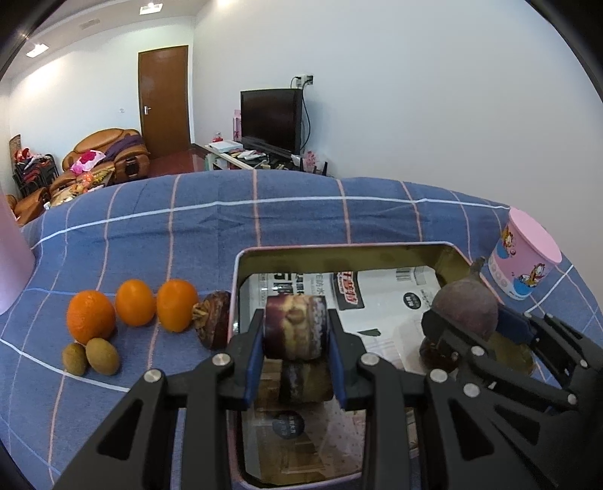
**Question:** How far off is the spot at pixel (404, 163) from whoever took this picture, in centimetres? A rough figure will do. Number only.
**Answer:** 97

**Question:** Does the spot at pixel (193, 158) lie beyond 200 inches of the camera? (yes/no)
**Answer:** no

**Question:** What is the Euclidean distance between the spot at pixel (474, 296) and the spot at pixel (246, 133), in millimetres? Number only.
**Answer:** 1997

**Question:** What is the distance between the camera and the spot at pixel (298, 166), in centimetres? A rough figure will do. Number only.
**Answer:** 128

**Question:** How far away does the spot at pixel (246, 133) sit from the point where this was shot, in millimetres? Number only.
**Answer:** 1710

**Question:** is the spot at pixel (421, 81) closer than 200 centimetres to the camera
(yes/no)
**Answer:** yes

